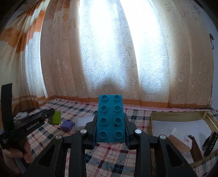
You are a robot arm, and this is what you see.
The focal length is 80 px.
What would you say the width of the teal eight-stud brick near (x=110, y=119) is?
Around 3.1cm, I'd say.
Does the teal eight-stud brick near (x=110, y=119) or the purple block near (x=67, y=125) sit farther from the camera?
My answer is the purple block.
